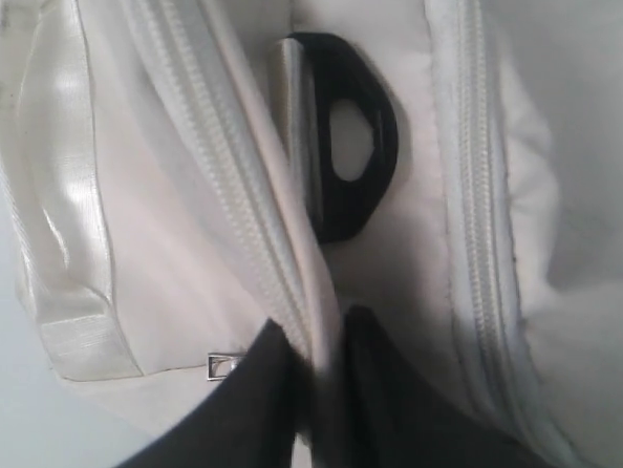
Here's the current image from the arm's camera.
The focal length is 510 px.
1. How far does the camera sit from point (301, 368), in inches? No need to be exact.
About 4 in.
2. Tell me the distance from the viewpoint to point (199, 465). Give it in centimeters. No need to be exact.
About 6 cm.
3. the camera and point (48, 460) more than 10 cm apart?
Yes.
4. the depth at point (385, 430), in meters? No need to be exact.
About 0.07 m.
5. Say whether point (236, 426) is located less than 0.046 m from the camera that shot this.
No.
